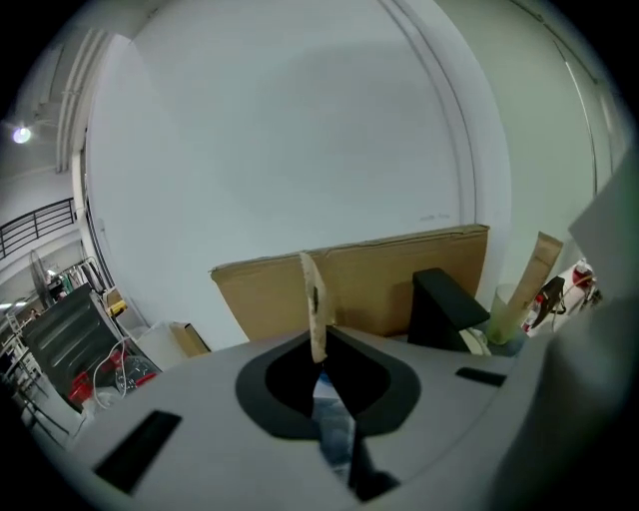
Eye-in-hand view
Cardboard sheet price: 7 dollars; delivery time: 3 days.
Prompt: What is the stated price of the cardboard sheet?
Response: 7 dollars.

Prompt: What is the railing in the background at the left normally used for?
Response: It is normally used to prevent people from falling over an edge.

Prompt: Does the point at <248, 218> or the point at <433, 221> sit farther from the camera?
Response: The point at <248, 218>

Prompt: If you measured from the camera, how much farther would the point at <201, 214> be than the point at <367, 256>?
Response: Around 55 mm

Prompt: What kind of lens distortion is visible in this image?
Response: Fisheye distortion with dark corners.

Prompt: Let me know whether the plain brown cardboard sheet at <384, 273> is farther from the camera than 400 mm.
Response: Nope

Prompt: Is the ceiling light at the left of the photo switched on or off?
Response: The ceiling light is switched on.

